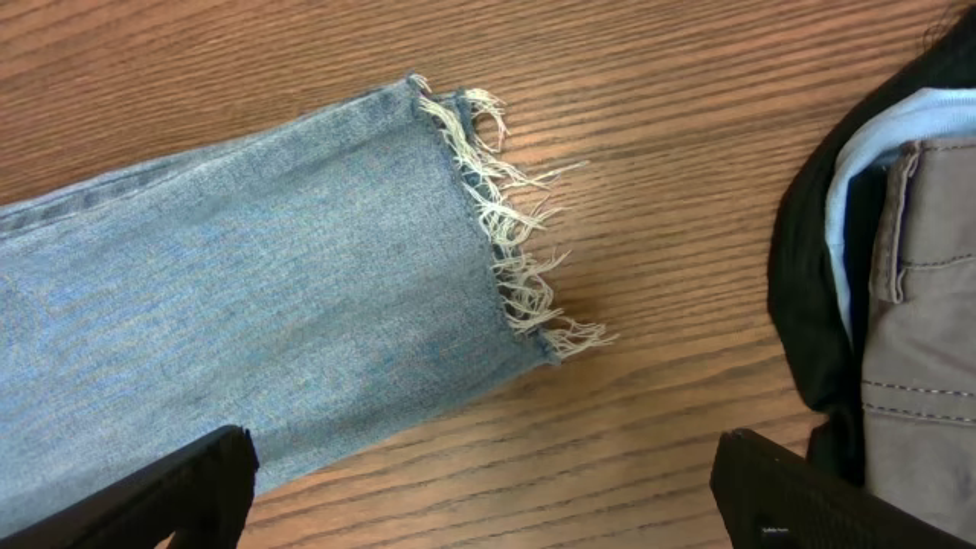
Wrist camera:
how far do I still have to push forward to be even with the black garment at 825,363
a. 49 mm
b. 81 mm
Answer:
b
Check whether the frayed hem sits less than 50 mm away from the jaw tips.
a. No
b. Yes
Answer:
a
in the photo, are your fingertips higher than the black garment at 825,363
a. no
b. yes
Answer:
a
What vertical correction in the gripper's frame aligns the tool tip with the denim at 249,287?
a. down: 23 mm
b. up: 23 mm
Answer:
a
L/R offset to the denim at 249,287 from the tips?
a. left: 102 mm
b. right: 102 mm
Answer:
a
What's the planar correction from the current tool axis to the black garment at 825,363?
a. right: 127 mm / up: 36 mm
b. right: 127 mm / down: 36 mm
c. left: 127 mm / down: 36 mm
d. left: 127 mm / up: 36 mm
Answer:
b
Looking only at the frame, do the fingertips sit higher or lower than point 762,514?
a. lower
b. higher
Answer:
b
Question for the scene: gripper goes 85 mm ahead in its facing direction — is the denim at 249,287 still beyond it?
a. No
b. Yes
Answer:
b
